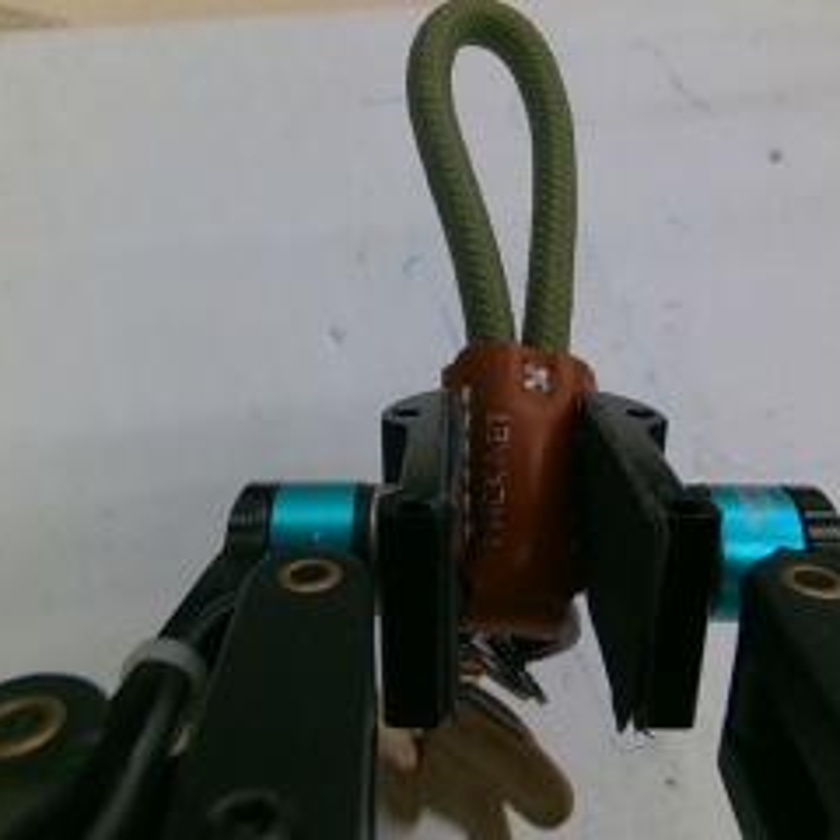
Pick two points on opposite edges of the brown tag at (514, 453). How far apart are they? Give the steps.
Physical span ≈ 4.1 cm
Opposite edges: (502, 632), (521, 349)
Span in the image = sqrt((521 - 502)^2 + (632 - 349)^2) = 284 px
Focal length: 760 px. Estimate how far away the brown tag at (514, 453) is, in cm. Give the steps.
Depth = focal length * physical span / span in the image = 760 * 4.1 / 284 = 11.0 cm
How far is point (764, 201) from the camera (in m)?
0.268
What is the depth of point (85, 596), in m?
0.174
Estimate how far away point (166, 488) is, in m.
0.189
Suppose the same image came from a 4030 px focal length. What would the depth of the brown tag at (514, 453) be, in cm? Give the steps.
Depth = focal length * physical span / span in the image = 4030 * 4.1 / 284 = 58.2 cm
